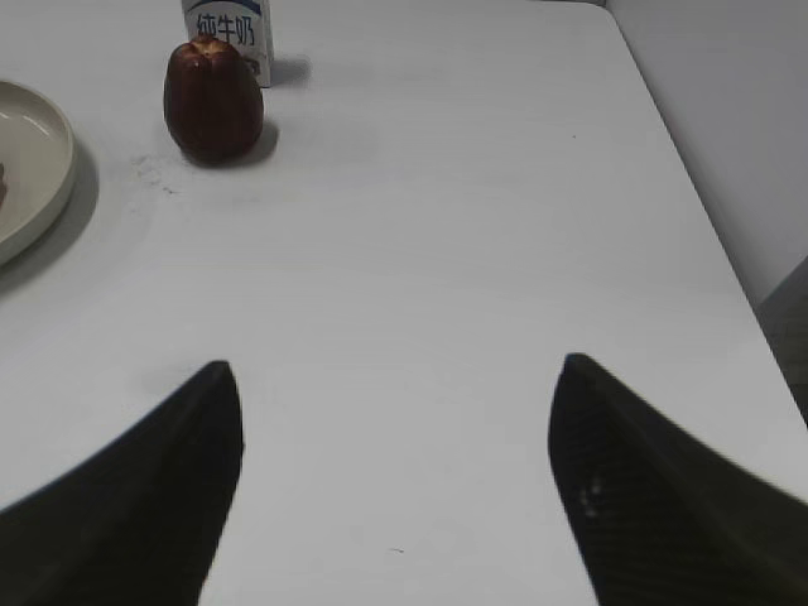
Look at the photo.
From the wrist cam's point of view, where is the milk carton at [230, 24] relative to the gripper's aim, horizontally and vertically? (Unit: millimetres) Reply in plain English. To face the milk carton at [230, 24] head-on, the hand should translate 122 mm to the left and 54 mm up.
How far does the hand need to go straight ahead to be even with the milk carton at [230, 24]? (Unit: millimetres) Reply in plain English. In the gripper's forward direction, the gap from the tips to the milk carton at [230, 24] measures 417 mm.
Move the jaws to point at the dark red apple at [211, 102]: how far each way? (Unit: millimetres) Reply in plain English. The horizontal and vertical correction to target the dark red apple at [211, 102] is 122 mm to the left and 8 mm up.
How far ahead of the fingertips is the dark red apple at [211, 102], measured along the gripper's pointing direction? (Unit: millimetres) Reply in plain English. The fingertips would draw even with the dark red apple at [211, 102] after a forward move of 337 mm.
